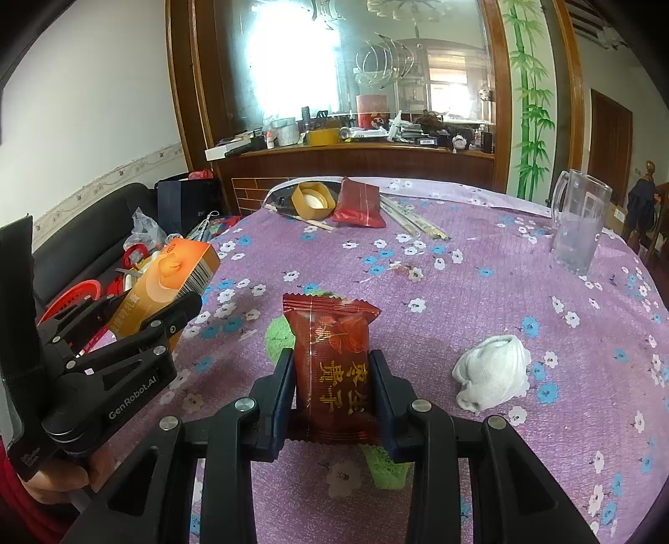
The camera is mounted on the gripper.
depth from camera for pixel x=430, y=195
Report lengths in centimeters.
50.0cm
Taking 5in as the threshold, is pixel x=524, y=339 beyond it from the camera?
Yes
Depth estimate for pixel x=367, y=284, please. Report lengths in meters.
0.288m
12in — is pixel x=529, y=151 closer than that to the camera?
No
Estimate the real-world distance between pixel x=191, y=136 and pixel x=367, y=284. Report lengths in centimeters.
143.7cm
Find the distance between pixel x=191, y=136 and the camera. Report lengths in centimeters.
110.1cm
